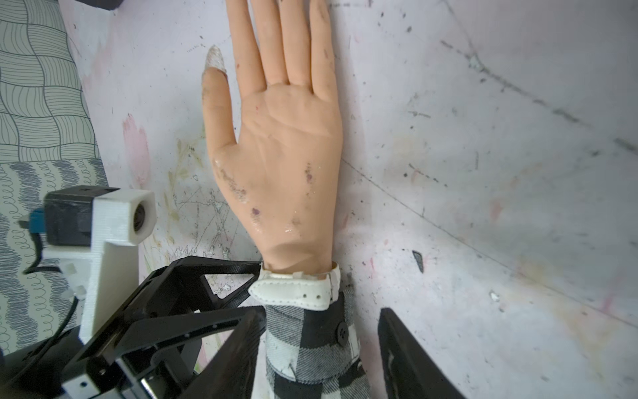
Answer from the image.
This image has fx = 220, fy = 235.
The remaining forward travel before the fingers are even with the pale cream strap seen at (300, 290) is 2.8 cm.
